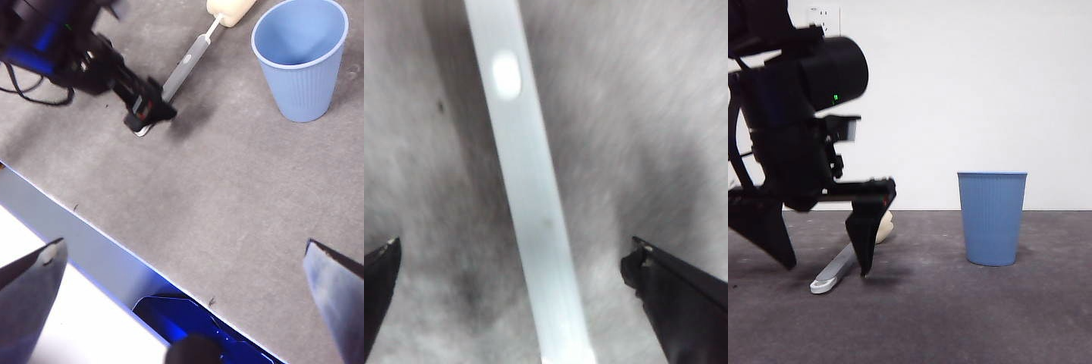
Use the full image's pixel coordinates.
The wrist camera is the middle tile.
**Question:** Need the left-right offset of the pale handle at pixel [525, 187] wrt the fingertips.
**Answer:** 0.1 in to the right.

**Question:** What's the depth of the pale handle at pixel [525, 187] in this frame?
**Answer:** 5.0 in.

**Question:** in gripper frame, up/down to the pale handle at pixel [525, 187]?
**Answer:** 0.9 in up.

